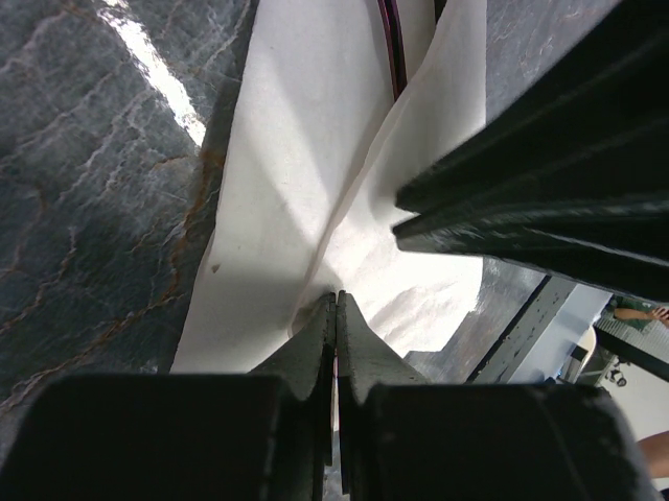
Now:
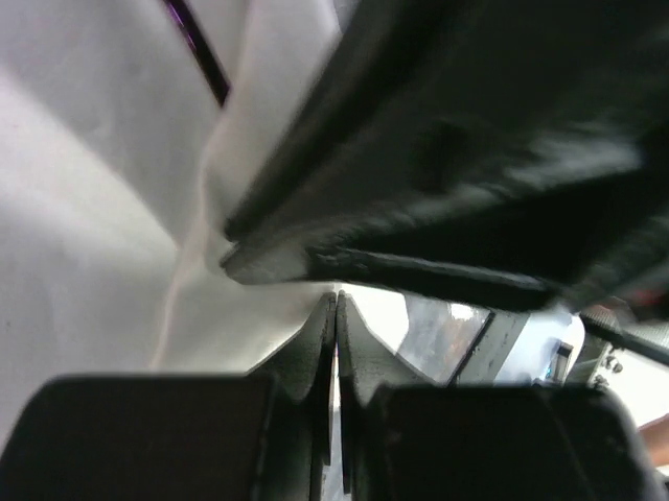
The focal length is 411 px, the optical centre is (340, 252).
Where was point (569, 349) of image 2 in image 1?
[583, 352]
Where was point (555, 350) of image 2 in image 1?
[569, 353]
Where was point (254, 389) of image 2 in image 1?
on the gripper
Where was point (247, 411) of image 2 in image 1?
on the gripper
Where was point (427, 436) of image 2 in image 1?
on the gripper
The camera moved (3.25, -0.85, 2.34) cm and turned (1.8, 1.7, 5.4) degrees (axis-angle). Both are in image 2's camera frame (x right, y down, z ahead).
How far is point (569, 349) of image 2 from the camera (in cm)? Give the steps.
Same point in image 1: (583, 352)
Lens distortion: small
Without the rotation = (583, 352) rotated by (-1.8, -1.7, -5.4) degrees = (577, 341)
Shift in x = 577 - 569 = 8 px, too small to triangulate
Depth by eye ≈ 83.8 cm
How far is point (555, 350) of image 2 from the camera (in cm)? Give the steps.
Same point in image 1: (569, 353)
Lens distortion: small
Without the rotation = (569, 353) rotated by (-1.8, -1.7, -5.4) degrees = (564, 344)
Shift in x = 564 - 555 = 9 px, too small to triangulate
Depth by eye ≈ 79.1 cm
